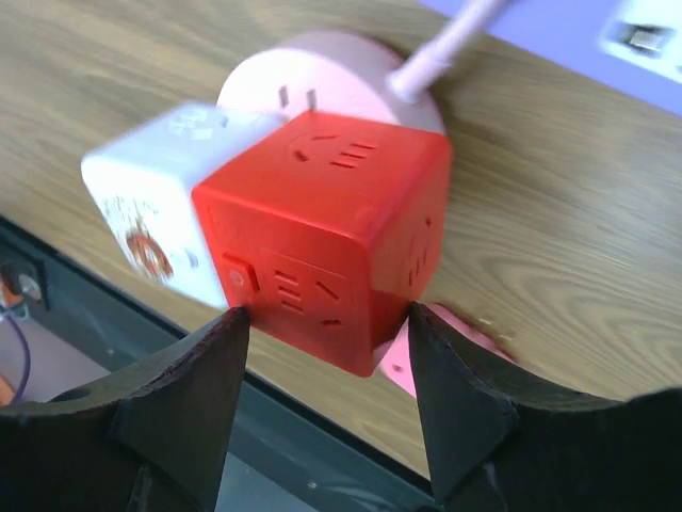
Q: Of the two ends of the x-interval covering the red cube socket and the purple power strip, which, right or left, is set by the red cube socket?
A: Left.
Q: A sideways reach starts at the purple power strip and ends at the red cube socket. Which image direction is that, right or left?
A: Left.
